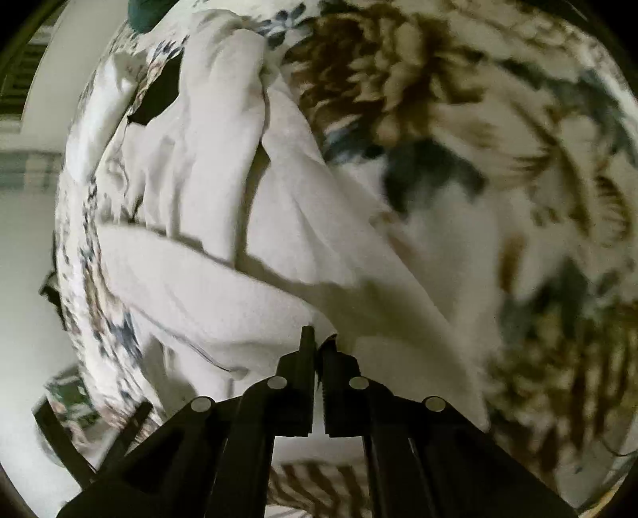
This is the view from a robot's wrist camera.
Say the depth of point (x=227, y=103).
10.1cm.
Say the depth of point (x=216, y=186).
11.4cm.
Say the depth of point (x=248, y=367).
12.1cm.
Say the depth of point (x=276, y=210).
11.0cm.
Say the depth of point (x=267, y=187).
11.0cm.
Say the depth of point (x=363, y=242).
9.7cm.
